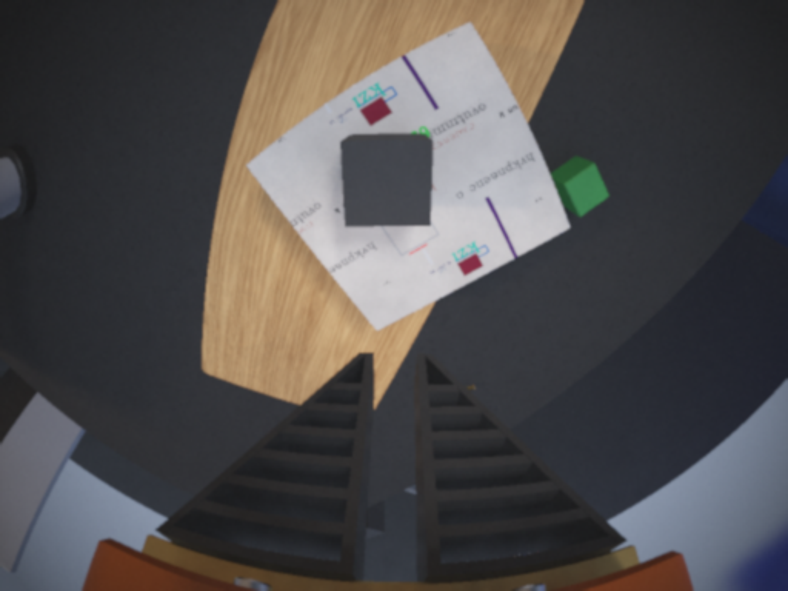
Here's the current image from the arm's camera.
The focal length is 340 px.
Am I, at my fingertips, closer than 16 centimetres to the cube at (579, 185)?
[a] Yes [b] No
[b] No

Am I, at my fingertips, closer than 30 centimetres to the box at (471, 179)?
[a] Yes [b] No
[a] Yes

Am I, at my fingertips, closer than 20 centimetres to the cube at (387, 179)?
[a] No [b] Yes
[b] Yes

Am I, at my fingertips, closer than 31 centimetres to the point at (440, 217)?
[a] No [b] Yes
[b] Yes

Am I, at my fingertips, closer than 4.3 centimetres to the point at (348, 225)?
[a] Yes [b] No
[b] No

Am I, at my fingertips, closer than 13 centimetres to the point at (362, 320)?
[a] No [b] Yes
[a] No

